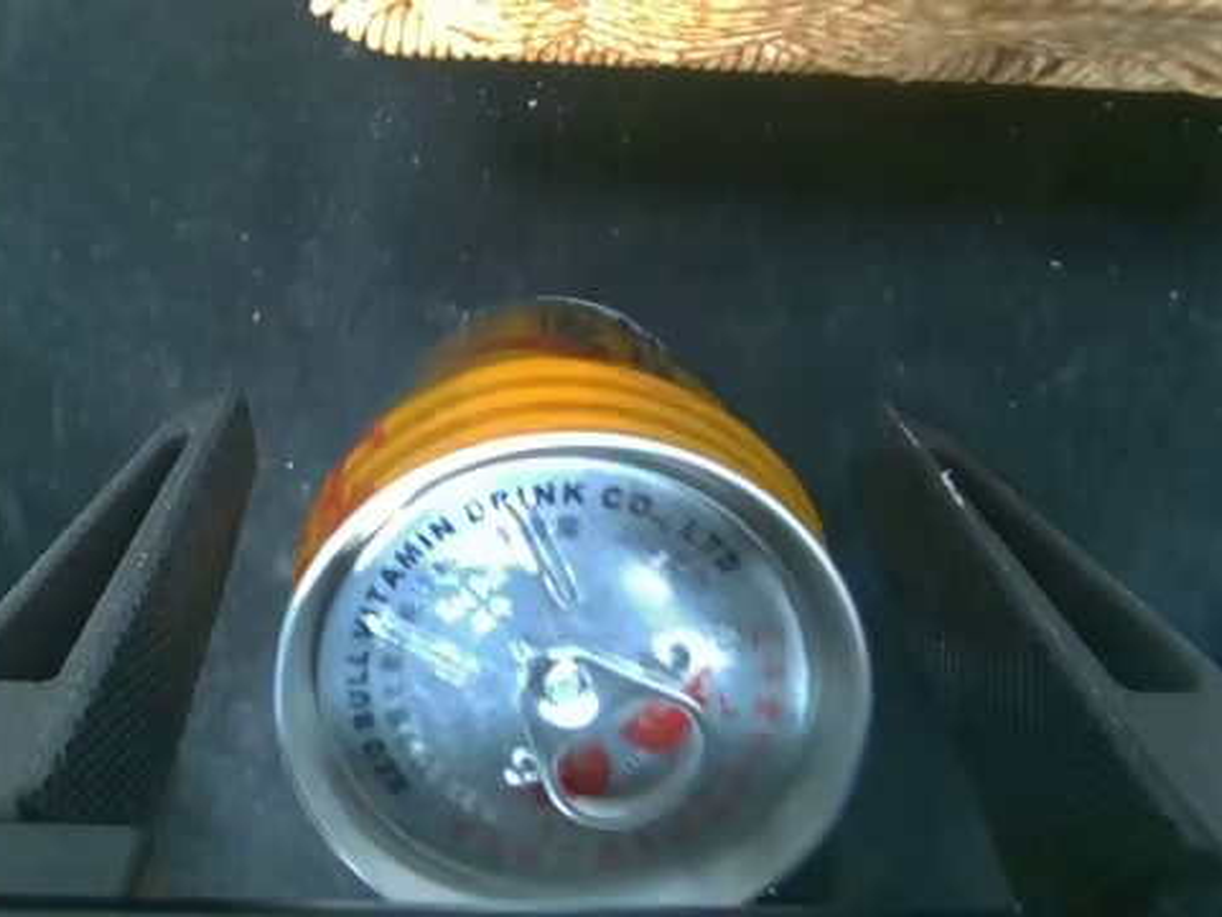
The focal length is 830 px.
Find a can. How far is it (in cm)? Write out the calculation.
Location: (574, 663)
Opposite edges: (291, 602), (851, 602)
Size in pixels = 851 - 291 = 560 px
Actual size ≈ 5.5 cm
Distance = focal length · actual size / size in pixels = 830 · 5.5 / 560 = 8.2 cm
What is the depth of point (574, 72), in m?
0.146
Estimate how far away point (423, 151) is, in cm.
15.1
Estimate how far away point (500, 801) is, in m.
0.084
